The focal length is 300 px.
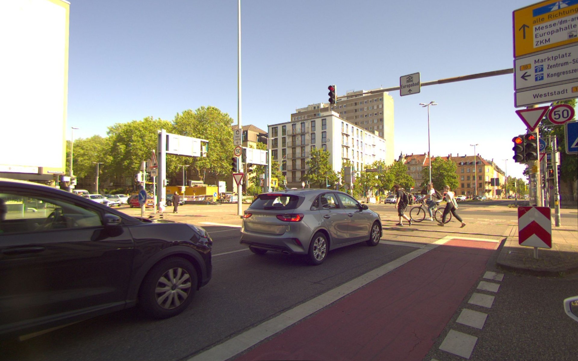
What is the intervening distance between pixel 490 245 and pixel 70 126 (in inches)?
1521

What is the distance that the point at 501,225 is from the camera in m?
12.0

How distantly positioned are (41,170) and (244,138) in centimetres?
5083

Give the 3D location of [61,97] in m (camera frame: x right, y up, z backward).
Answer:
(-20.35, 7.27, -26.31)

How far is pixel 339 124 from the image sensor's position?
6897 centimetres

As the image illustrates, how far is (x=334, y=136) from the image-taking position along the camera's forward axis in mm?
66336

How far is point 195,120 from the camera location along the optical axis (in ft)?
209

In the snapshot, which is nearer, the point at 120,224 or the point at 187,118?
the point at 120,224

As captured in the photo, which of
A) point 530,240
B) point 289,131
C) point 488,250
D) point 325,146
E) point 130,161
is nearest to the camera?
point 530,240

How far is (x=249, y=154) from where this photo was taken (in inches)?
1459

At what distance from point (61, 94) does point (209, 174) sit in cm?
5291

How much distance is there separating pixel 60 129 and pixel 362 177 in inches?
2233

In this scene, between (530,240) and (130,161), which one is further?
(130,161)

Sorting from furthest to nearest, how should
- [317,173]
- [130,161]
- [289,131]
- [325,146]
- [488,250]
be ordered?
[130,161] → [289,131] → [325,146] → [317,173] → [488,250]

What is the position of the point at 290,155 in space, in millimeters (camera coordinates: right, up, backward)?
(-167, 6320, -71687)

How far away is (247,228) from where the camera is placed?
6.04 metres

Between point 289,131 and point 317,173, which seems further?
point 289,131

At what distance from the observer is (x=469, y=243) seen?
7873 mm

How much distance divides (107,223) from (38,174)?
29.4m

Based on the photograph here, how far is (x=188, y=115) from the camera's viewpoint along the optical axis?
63591 mm

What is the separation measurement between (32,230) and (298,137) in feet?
223

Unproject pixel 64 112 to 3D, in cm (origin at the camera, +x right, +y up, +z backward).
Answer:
(-2022, 605, -2645)

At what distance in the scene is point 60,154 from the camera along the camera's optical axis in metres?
26.1
